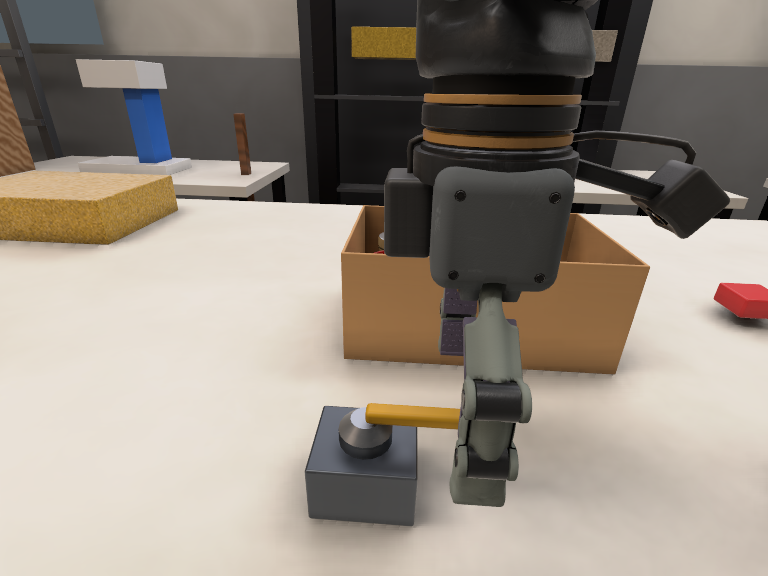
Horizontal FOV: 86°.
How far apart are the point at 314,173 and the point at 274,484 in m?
2.399

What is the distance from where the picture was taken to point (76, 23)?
7.466 ft

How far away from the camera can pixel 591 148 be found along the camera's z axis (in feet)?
6.589

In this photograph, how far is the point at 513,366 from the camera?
16.0cm

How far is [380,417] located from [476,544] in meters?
0.100

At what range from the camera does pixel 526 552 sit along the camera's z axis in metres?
0.253

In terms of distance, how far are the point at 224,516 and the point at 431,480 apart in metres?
0.144

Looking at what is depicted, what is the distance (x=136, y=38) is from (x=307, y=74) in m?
1.097

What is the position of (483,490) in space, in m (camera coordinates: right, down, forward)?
(0.042, 0.086, 0.174)

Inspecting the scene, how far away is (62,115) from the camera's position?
2534mm

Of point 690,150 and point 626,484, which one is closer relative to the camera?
point 690,150

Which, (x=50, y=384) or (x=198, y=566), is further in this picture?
(x=50, y=384)

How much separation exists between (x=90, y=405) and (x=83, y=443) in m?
0.048

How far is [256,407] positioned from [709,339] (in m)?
0.514

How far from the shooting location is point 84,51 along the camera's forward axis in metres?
2.480

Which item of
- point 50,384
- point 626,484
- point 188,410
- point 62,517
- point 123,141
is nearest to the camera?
point 62,517

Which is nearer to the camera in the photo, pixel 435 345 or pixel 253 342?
pixel 435 345

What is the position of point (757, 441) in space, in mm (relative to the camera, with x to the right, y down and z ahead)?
(311, 128, 340)

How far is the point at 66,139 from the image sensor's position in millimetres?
2597

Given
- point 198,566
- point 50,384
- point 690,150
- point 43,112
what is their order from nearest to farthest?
point 690,150 → point 198,566 → point 50,384 → point 43,112

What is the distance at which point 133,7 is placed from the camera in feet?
7.750

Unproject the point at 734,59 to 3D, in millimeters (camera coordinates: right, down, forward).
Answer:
(1948, -1270, 2269)

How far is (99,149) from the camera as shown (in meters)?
2.609
